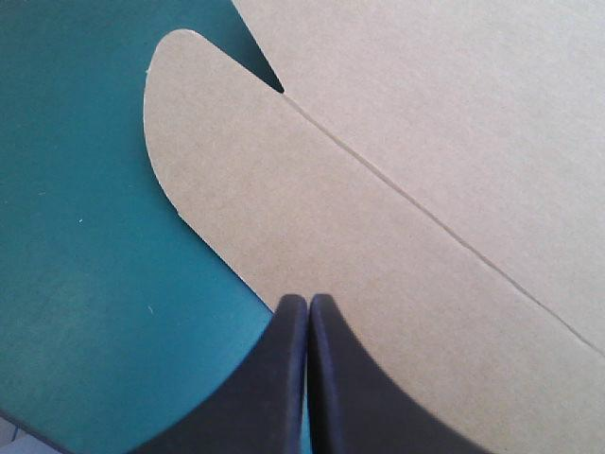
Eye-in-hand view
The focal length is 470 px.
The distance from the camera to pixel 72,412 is 251 millimeters.
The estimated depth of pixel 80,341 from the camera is 267 millimeters.
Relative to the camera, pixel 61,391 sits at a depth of 256 millimeters.
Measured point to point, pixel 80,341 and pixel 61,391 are 26 millimeters apart.
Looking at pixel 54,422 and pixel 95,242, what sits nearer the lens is pixel 54,422.
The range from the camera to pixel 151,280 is 279 millimeters.
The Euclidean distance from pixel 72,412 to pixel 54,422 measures 10 millimeters.
